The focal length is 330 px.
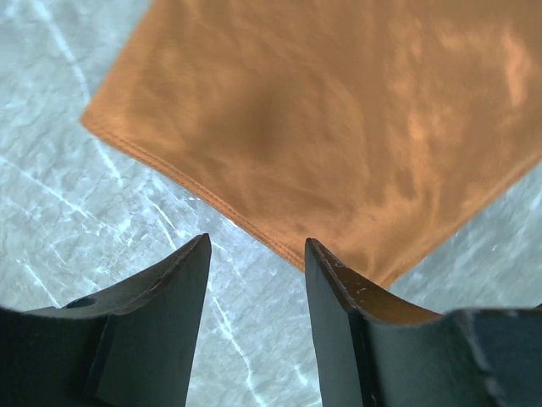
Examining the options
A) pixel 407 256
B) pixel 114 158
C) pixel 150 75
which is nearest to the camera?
pixel 150 75

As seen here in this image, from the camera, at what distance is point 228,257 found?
0.235 metres

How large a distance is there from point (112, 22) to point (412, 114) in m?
0.179

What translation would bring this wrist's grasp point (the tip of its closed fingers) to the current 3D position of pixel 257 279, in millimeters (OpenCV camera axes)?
(-3, 37, 95)

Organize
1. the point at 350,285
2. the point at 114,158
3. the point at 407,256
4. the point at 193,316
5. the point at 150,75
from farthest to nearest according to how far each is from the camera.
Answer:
1. the point at 407,256
2. the point at 114,158
3. the point at 150,75
4. the point at 193,316
5. the point at 350,285

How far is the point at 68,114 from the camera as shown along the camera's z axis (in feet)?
0.623

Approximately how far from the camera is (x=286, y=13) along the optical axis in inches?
7.01

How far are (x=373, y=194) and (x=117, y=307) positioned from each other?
18.7 cm

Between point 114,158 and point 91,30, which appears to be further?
point 114,158

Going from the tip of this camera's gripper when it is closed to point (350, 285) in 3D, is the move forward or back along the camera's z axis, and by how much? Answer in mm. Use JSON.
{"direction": "back", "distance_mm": 58}

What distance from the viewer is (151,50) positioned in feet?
0.556

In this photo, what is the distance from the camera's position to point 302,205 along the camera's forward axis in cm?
22.3

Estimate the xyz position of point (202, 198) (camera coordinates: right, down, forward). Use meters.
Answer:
(-0.043, -0.004, 0.214)

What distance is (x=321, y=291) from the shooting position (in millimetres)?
104

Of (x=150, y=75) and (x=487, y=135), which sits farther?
(x=487, y=135)

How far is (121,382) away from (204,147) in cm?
15.4

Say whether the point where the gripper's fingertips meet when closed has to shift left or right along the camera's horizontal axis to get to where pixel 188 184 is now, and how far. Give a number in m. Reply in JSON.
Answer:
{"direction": "left", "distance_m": 0.045}

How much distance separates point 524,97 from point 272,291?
21.0 cm

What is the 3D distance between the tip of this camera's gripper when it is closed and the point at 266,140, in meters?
0.080

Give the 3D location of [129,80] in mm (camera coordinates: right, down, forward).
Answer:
(-72, -65, 171)

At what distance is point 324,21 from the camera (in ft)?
0.593

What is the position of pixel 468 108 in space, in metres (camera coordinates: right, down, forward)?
(0.124, -0.061, 0.205)

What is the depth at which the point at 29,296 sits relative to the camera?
0.235 metres

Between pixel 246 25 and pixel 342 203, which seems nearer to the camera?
pixel 246 25

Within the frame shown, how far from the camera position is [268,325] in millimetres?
263

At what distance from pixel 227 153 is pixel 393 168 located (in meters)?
0.108

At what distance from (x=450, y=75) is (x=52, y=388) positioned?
0.228 metres
